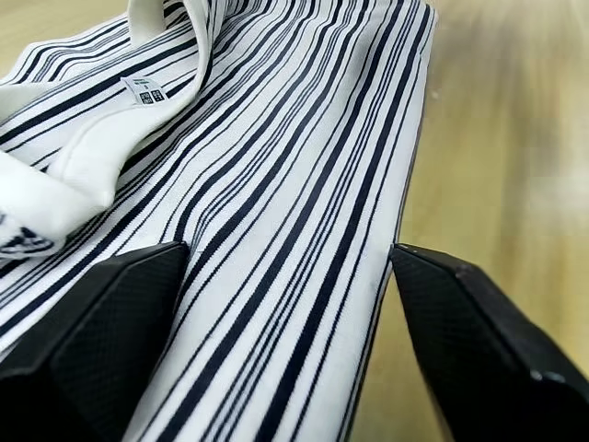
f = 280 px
> Please report the distance between the lens and the spot at pixel [190, 378].
Roughly 7.4 centimetres from the viewpoint.
> Report the depth difference of the spot at pixel [504, 148] with respect to the spot at pixel [125, 180].
Just about 3.0 centimetres.
> Depth estimate for the spot at pixel [74, 238], please.
Roughly 9.8 centimetres.
> The spot at pixel [230, 289] further away than the spot at pixel [421, 124]?
No.
